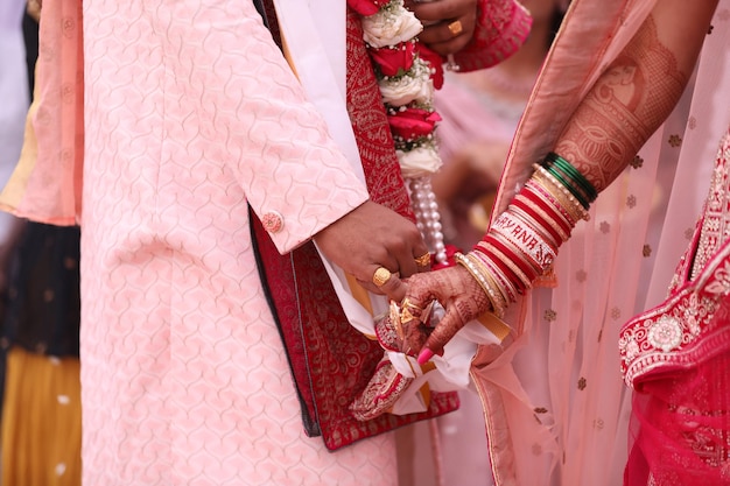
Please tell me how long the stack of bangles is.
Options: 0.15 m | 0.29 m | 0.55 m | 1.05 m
0.15 m
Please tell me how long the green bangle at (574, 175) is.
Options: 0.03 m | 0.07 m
0.07 m
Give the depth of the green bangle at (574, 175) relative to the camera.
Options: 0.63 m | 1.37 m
1.37 m
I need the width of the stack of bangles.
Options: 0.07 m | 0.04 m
0.07 m
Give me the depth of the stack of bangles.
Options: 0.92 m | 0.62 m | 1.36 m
1.36 m
